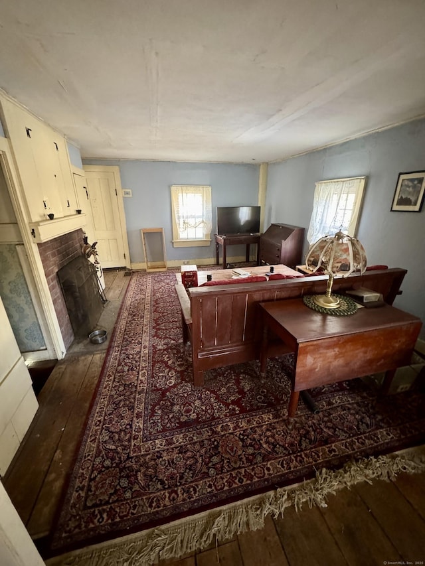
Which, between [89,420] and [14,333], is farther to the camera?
[14,333]

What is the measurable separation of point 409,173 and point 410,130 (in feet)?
1.45

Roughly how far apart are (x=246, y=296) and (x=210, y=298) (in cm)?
31

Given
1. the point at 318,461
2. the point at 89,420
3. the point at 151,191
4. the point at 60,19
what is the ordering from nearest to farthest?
1. the point at 60,19
2. the point at 318,461
3. the point at 89,420
4. the point at 151,191

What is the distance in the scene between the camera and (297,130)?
2.74 metres

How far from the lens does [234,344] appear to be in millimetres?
1968

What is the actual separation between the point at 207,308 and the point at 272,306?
513 millimetres

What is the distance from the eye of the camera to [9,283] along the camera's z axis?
2.00 metres

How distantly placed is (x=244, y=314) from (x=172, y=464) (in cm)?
111

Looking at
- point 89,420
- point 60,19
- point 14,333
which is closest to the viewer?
point 60,19

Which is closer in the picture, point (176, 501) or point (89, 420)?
point (176, 501)

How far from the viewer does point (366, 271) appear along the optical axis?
213 cm

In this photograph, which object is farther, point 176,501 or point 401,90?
point 401,90

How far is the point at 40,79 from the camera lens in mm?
1570

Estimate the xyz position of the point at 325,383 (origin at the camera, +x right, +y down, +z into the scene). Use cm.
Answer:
(76, 68, 151)

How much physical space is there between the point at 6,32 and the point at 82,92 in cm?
67

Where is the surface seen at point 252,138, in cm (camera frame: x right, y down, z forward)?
(55, -199, 308)

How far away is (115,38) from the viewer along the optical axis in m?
1.18

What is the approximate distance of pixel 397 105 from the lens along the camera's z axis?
2039 mm

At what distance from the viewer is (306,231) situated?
13.8 ft

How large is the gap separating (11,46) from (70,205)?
5.82ft

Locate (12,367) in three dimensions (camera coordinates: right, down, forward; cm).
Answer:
(-135, 58, 152)

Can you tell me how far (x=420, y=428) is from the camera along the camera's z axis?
5.07ft
